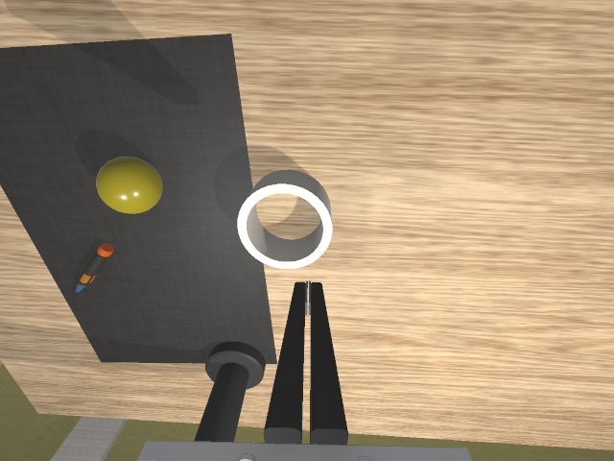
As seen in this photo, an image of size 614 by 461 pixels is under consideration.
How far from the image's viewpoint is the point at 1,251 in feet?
1.196

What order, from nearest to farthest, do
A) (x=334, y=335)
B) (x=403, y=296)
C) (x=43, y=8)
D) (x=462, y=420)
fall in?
1. (x=43, y=8)
2. (x=403, y=296)
3. (x=334, y=335)
4. (x=462, y=420)

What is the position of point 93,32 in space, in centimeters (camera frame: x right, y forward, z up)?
(-18.9, 24.9, 17.5)

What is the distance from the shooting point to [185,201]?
1.050ft

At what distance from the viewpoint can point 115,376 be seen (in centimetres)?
47.5

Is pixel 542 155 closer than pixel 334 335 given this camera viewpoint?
Yes

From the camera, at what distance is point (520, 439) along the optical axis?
509mm

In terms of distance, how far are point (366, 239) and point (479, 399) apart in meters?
0.363

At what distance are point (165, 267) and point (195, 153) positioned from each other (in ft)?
0.529

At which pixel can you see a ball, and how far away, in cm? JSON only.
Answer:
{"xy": [129, 184], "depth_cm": 25.9}

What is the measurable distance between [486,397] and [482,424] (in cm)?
7.7

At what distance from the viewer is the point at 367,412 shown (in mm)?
491

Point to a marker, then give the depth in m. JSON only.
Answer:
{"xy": [94, 266], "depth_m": 0.350}

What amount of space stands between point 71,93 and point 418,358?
21.05 inches

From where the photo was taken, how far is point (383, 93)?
26.1 cm

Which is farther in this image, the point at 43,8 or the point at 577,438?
the point at 577,438

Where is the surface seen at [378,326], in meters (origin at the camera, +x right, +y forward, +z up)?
(0.101, 0.396, -0.134)

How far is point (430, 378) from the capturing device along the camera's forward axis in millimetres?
443

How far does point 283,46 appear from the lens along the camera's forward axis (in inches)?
9.75
